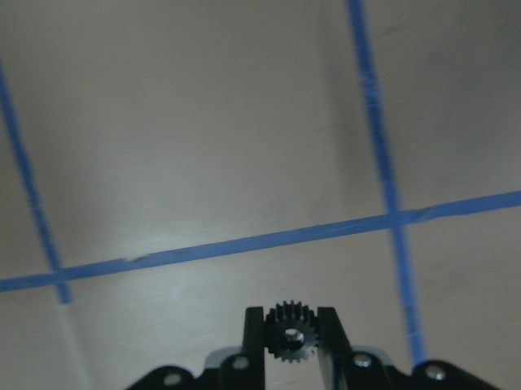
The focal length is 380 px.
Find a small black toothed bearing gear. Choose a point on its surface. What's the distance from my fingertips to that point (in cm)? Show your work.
Where the fingertips would meet: pixel (289, 331), depth: about 16.0 cm
Small black toothed bearing gear: pixel (290, 324), depth: about 14.0 cm
Ahead = object depth - fingertip depth = 14.0 - 16.0 = -2.0 cm
Right of the fingertips: about -0.1 cm
Down from the fingertips: about -1.0 cm
Distance = sqrt(ahead^2 + right^2 + down^2) = sqrt((-2.0)^2 + (-0.1)^2 + (-1.0)^2) = 2.2 cm
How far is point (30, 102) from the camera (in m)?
0.259
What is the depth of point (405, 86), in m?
0.241
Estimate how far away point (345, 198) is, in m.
0.255
